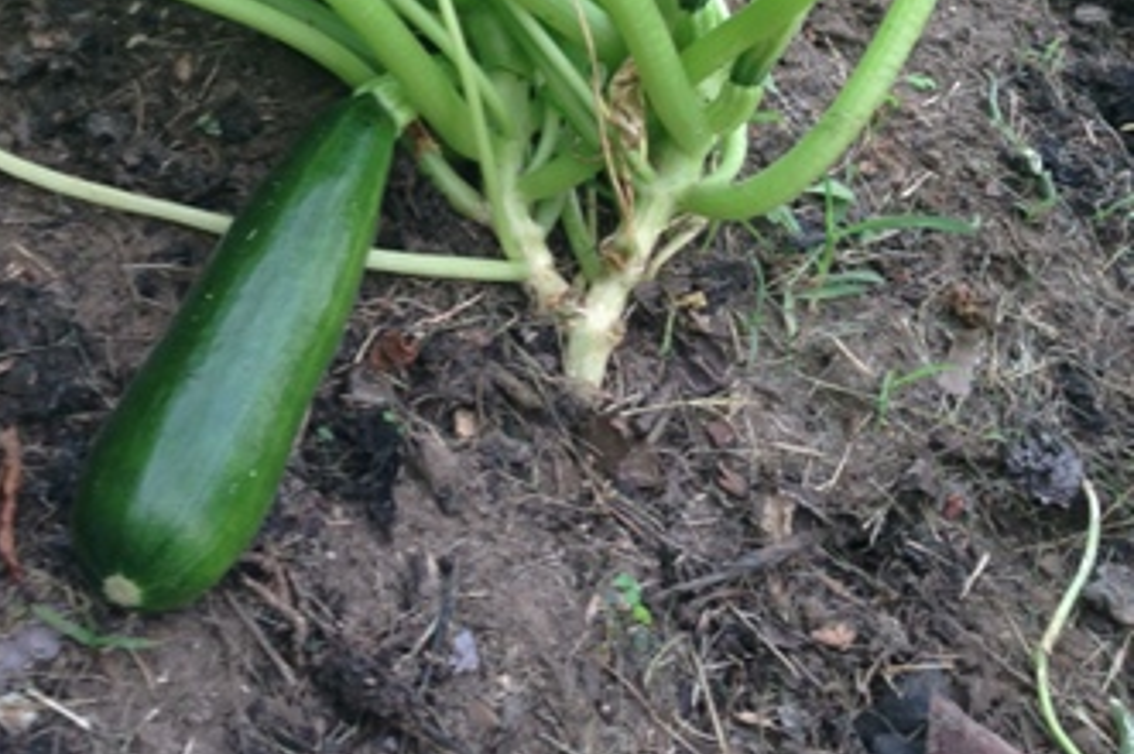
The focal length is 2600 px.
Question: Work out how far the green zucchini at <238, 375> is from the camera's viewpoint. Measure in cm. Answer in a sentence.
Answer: The green zucchini at <238, 375> is at a depth of 96.6 centimeters.

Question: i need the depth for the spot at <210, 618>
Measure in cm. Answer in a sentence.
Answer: Relative to the camera, the spot at <210, 618> sits at a depth of 95.8 centimeters.

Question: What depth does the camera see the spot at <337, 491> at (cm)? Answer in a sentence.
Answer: From the viewpoint of this photo, the spot at <337, 491> is 99.8 centimeters away.

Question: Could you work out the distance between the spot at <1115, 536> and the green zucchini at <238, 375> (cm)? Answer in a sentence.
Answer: The distance of the spot at <1115, 536> from the green zucchini at <238, 375> is about 37.6 centimeters.

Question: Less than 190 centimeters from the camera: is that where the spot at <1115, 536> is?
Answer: Yes

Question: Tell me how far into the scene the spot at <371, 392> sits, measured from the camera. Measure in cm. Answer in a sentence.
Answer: The z-distance from the camera to the spot at <371, 392> is 102.5 centimeters.

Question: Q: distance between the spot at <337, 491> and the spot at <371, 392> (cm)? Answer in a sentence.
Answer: The direct distance between the spot at <337, 491> and the spot at <371, 392> works out to 4.5 centimeters.

